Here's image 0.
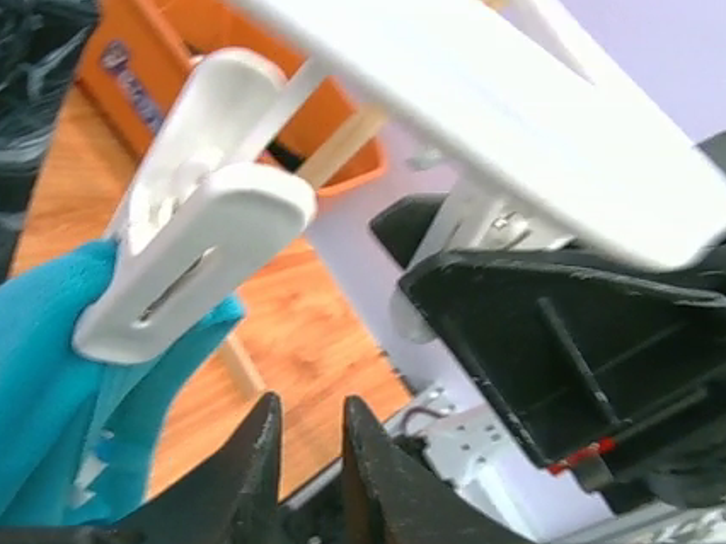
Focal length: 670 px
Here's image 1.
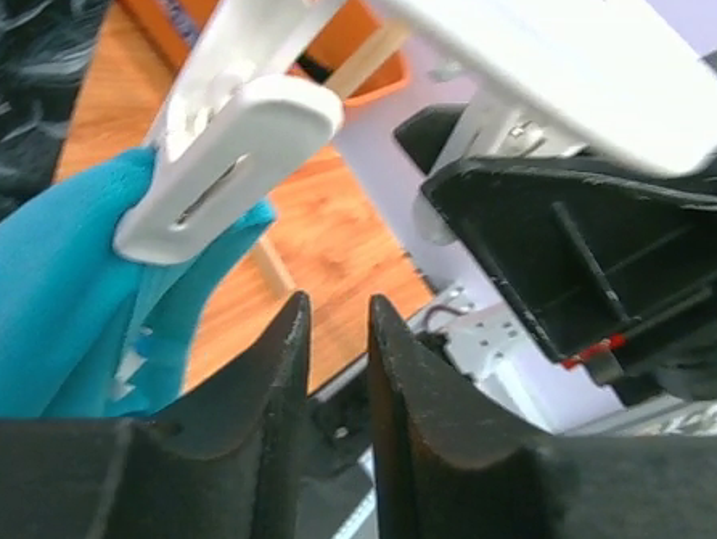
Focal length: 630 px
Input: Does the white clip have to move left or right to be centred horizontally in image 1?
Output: Right.
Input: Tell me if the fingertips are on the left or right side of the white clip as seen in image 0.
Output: Right.
